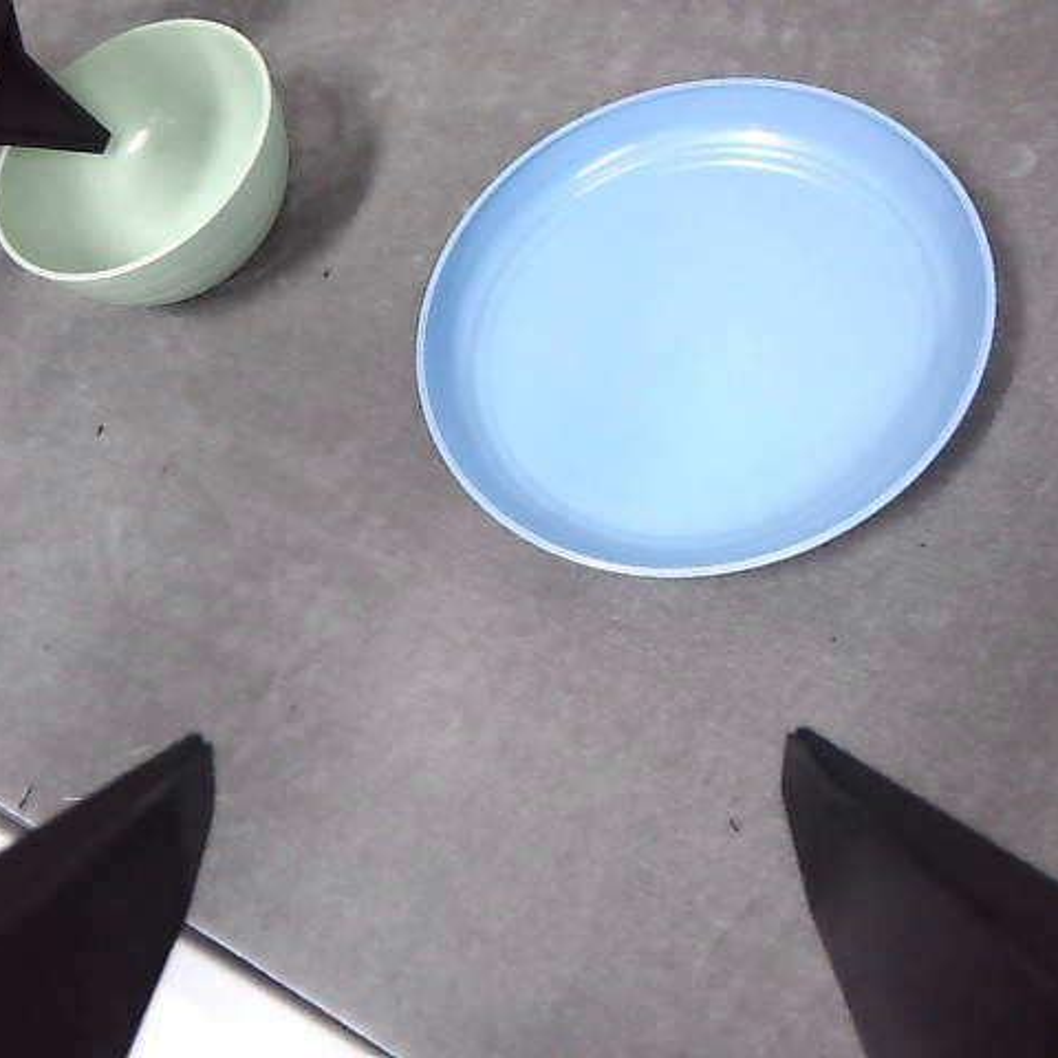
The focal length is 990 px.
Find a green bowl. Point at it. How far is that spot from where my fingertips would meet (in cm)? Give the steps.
Where the fingertips would meet: pixel (506, 764), depth ≈ 12.3 cm
Green bowl: pixel (144, 221), depth ≈ 46.8 cm
Forward = object depth − fingertip depth = 46.8 − 12.3 = 34.5 cm
Right of the fingertips ≈ -16.7 cm
Down from the fingertips ≈ -17.3 cm
Straight-line distance = √(forward² + right² + down²) = √(34.5² + (-16.7)² + (-17.3)²) = 42.1 cm
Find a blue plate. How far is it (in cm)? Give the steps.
Pixel: (704, 336)
Edges: (419, 328), (990, 328)
Span in pixels = 990 − 419 = 571 px
Real span ≈ 19.8 cm
Distance from the camera = focal length × real span / span in pixels = 990 × 19.8 / 571 = 34.3 cm
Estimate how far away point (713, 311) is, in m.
0.375
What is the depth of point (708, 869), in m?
0.308
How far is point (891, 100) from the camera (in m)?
0.388
